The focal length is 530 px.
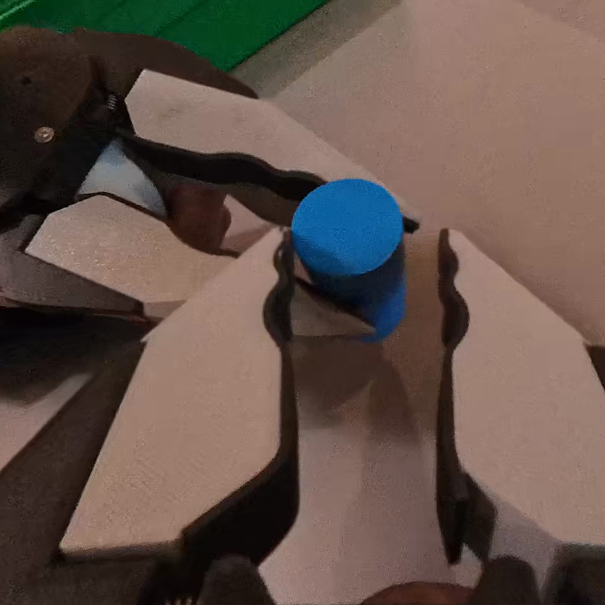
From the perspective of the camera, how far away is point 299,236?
14.0cm

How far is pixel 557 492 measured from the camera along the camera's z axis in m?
0.07

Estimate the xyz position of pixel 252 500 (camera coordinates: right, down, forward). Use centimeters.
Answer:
(-0.6, 2.5, 7.0)

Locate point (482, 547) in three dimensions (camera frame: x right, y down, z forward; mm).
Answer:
(25, 33, 72)

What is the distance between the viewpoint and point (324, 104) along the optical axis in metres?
0.34

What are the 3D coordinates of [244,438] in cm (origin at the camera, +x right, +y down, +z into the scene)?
(-0.7, 1.9, 7.8)

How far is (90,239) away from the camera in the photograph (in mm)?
163

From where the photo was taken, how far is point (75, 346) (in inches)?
11.79

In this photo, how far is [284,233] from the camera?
0.427ft

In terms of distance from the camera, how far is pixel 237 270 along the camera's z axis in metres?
0.12

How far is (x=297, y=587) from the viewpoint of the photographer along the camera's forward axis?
19.5 centimetres

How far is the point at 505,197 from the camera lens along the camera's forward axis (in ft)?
0.82
